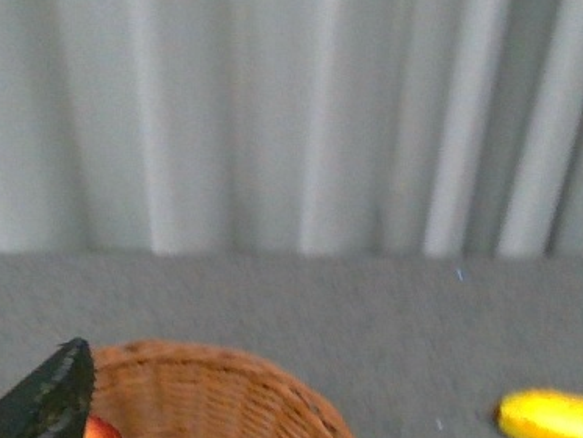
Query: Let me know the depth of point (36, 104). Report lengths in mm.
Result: 536 millimeters
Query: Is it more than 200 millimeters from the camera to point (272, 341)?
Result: yep
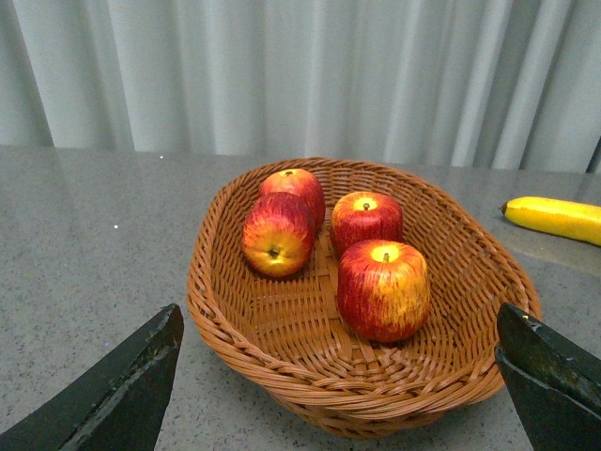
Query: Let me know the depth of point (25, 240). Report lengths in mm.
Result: 410 millimeters
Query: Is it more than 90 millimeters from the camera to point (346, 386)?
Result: yep
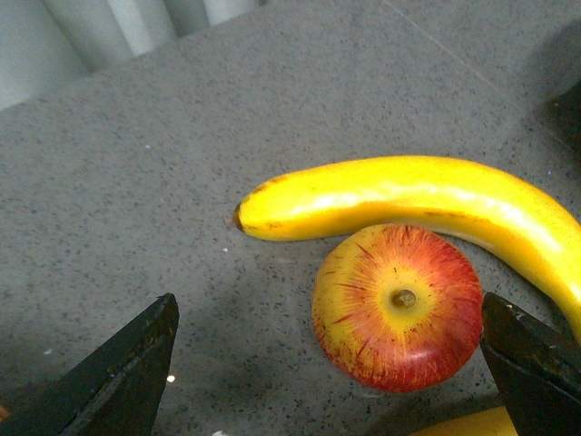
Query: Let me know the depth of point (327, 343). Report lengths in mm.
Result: 145 millimeters
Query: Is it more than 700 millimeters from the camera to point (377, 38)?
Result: nope
